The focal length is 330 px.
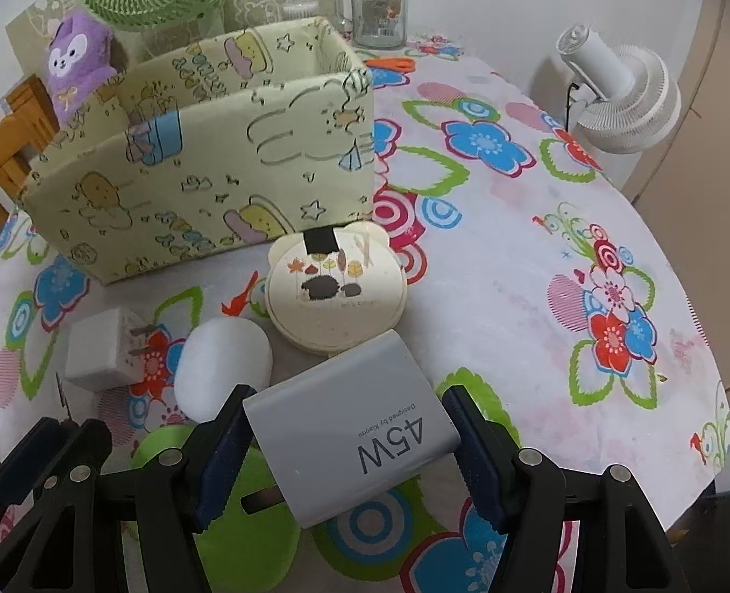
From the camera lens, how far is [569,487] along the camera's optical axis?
0.06m

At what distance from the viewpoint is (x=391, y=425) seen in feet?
0.30

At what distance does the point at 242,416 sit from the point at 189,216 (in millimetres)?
110

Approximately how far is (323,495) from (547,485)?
6.0 centimetres

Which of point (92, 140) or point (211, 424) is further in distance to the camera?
point (92, 140)

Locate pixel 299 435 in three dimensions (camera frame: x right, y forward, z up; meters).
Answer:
(-0.019, 0.090, -0.041)

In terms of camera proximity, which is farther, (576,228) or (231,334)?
(576,228)

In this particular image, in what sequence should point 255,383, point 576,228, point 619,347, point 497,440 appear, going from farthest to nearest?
point 576,228 → point 619,347 → point 255,383 → point 497,440

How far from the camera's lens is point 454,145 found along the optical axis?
243mm

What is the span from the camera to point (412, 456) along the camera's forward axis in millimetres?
88

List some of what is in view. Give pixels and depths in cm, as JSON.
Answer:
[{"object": "cartoon-print storage box", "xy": [203, 174], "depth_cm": 13.1}, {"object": "floral tablecloth", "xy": [514, 281], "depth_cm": 17.9}]

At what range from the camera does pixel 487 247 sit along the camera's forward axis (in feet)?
0.63

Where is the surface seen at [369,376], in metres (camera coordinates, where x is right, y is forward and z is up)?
(0.002, 0.100, -0.025)

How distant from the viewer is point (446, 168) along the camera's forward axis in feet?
0.75

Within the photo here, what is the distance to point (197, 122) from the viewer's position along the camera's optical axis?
10.8 centimetres

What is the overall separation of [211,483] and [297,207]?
0.14m

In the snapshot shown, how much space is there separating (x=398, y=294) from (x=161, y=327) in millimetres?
136

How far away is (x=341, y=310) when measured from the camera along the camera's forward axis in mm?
161
